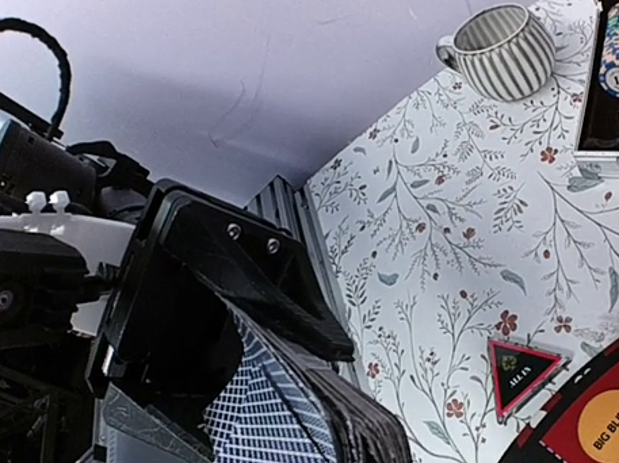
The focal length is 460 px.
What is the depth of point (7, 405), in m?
2.708
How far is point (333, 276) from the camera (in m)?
0.494
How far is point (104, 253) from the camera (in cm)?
16.5
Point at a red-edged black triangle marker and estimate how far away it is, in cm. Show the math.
Location: (523, 370)
Opposite edges: (514, 410), (526, 347)
Size in pixels = sqrt((526 - 514)**2 + (410 - 347)**2) = 64 px
True size ~ 4.6 cm
Distance = focal length * true size / size in pixels = 460 * 4.6 / 64 = 33.1 cm
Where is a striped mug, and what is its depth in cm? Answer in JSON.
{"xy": [501, 49], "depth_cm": 36.8}
